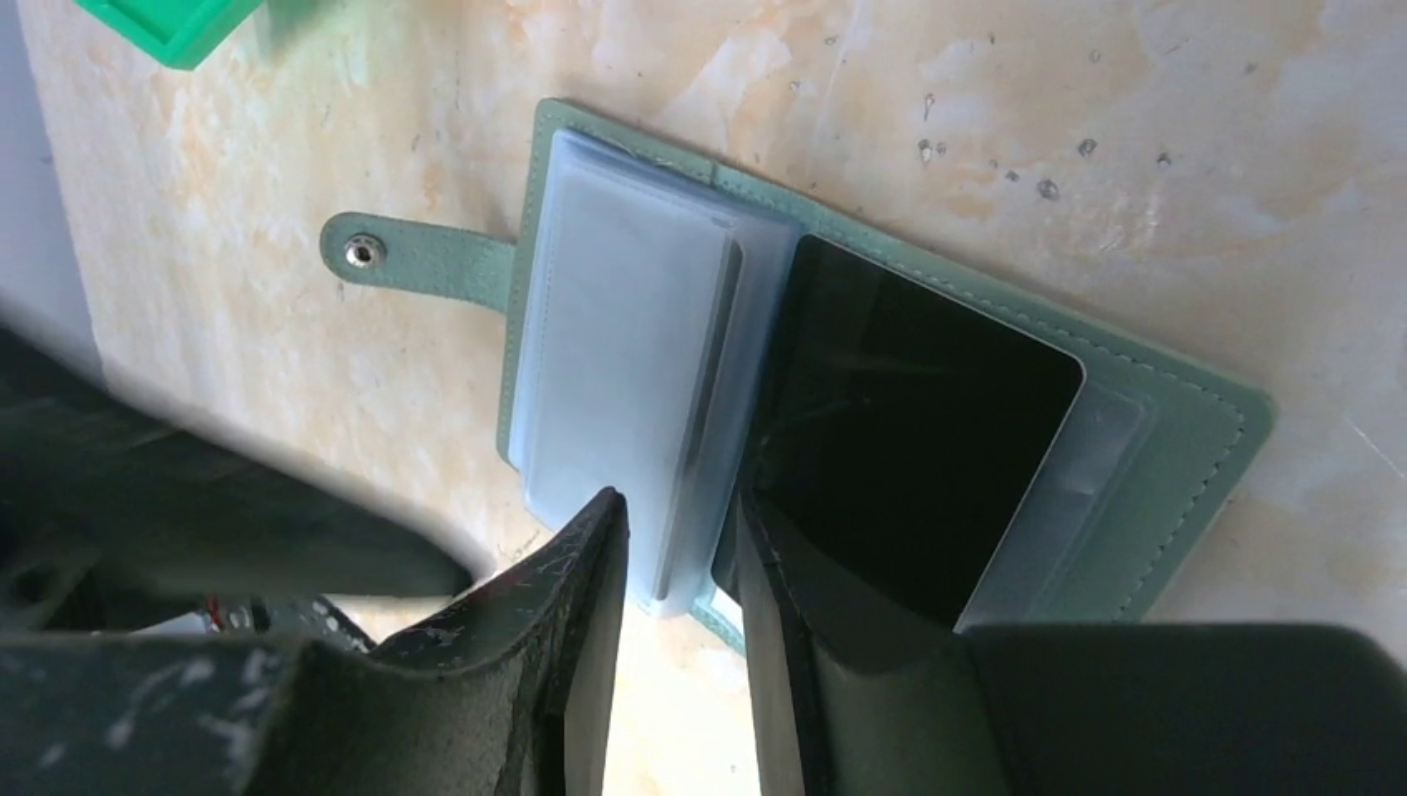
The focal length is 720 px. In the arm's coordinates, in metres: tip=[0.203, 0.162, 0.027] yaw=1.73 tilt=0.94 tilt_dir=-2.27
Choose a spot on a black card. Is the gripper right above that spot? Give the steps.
Black card: pixel (915, 431)
Going straight down, the gripper lands at: (707, 493)
Error right in the picture ≈ 0.044 m
Error up in the picture ≈ 0.020 m
Picture right, in the arm's axes = (cos(yaw), sin(yaw)) = (cos(1.73), sin(1.73)) = (-0.159, 0.987)
Picture up, in the arm's axes = (-sin(yaw), cos(yaw)) = (-0.987, -0.159)
Move = error right × picture right + error up × picture up = 0.044 × (-0.159, 0.987) + 0.020 × (-0.987, -0.159) = (-0.027, 0.040) m
Target = tip + move = (0.203, 0.162) + (-0.027, 0.040) = (0.176, 0.202) m
Distance to move = √((-0.027)² + 0.040²) = 0.048 m
Lined up (within 0.02 m)? 0.048 ≥ 0.02, so no
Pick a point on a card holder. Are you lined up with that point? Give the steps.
Card holder: pixel (1212, 450)
Going straight down, the gripper lands at: (707, 493)
Error right in the picture ≈ 0.087 m
Error up in the picture ≈ 0.024 m
Picture right, in the arm's axes = (cos(yaw), sin(yaw)) = (cos(1.73), sin(1.73)) = (-0.159, 0.987)
Picture up, in the arm's axes = (-sin(yaw), cos(yaw)) = (-0.987, -0.159)
Move = error right × picture right + error up × picture up = 0.087 × (-0.159, 0.987) + 0.024 × (-0.987, -0.159) = (-0.038, 0.082) m
Target = tip + move = (0.203, 0.162) + (-0.038, 0.082) = (0.165, 0.244) m
Distance to move = √((-0.038)² + 0.082²) = 0.090 m
Lined up (within 0.02 m)? 0.090 ≥ 0.02, so no
